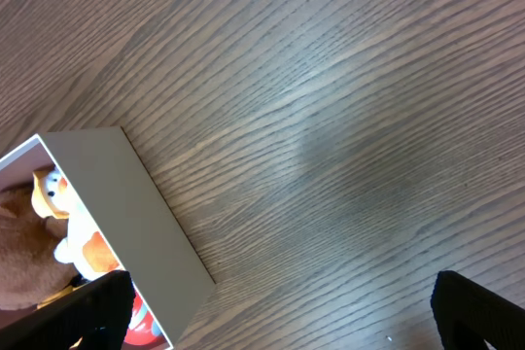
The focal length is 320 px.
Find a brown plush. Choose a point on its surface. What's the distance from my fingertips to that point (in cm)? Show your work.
Where the fingertips would meet: at (277, 289), depth ≈ 9.5 cm
Brown plush: at (18, 275), depth ≈ 28.2 cm
Forward = object depth - fingertip depth = 28.2 - 9.5 = 18.7 cm
Right of the fingertips ≈ -23.4 cm
Down from the fingertips ≈ 5.7 cm
Distance = sqrt(forward^2 + right^2 + down^2) = sqrt(18.7^2 + (-23.4)^2 + 5.7^2) = 30.5 cm
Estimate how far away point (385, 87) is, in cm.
26.4
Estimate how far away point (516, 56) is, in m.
0.242
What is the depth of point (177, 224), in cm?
32.1
